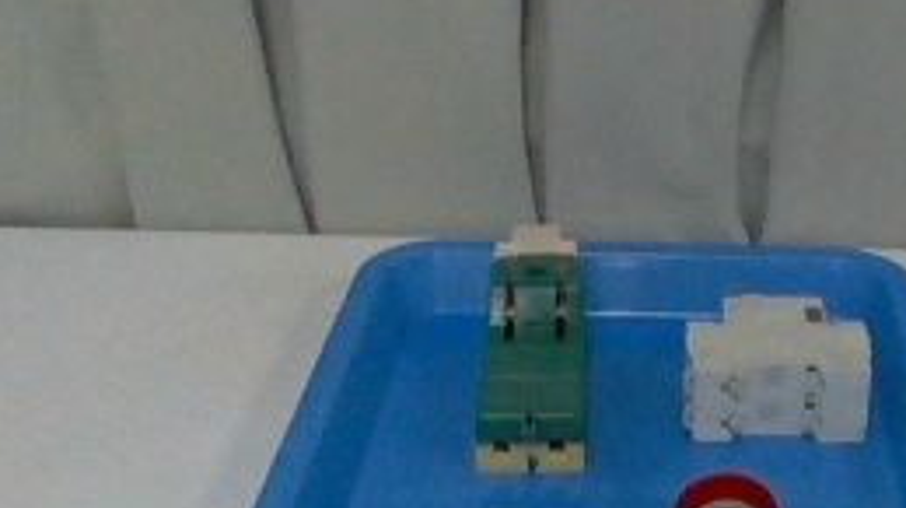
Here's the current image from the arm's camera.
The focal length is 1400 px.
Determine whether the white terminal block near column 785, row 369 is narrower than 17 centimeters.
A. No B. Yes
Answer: B
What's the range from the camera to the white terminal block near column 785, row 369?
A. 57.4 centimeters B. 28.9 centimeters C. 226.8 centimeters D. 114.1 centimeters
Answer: A
